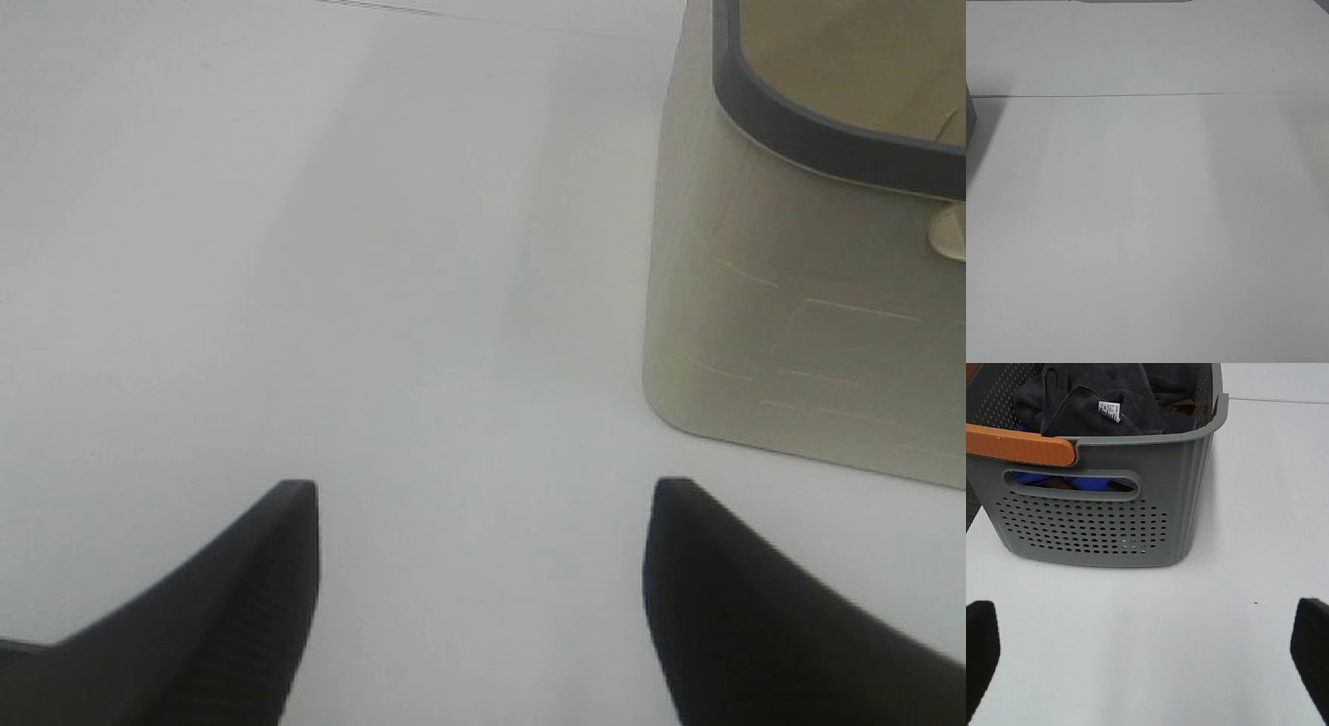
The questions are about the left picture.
Am I to the right of the beige rectangular bin at column 800, row 332, meaning I should slide left?
Nope

In the approach direction, what's the distance between the fingertips and the beige rectangular bin at column 800, row 332 in inches? Round it. Tell me briefly.
About 8 inches.

